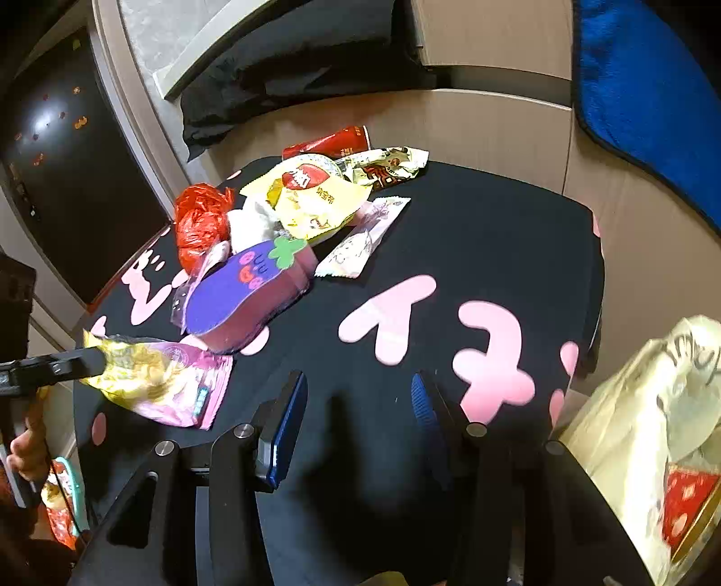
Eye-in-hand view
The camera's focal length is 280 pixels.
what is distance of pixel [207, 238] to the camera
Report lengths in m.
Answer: Around 0.225 m.
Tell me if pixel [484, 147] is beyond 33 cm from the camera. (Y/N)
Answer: N
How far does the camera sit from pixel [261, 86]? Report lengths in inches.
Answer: 12.3 in or so.
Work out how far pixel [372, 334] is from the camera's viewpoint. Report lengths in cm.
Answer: Roughly 17.0 cm.
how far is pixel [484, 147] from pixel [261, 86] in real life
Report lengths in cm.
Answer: They're about 34.0 cm apart.
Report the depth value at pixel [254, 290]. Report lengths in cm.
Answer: The camera is 17.7 cm from pixel [254, 290].
